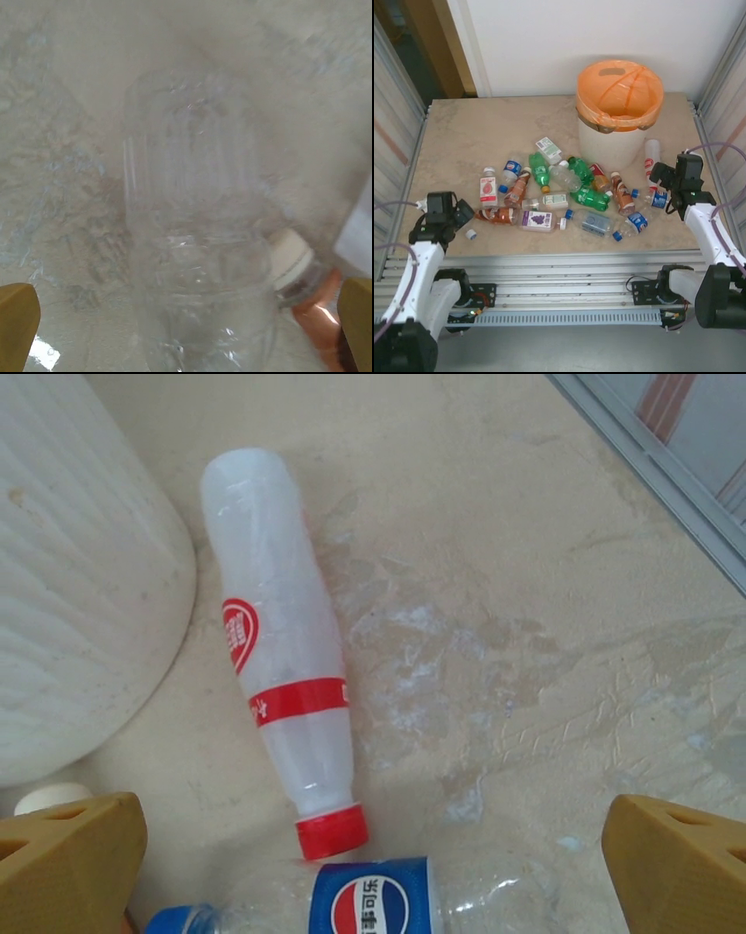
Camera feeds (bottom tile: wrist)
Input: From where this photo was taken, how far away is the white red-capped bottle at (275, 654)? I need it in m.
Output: 0.205
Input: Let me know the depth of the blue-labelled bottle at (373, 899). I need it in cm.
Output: 15.6
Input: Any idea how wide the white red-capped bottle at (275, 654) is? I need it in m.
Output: 0.052
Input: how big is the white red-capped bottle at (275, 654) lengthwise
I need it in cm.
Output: 20.2
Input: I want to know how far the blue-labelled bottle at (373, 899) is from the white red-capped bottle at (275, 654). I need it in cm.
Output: 10.6
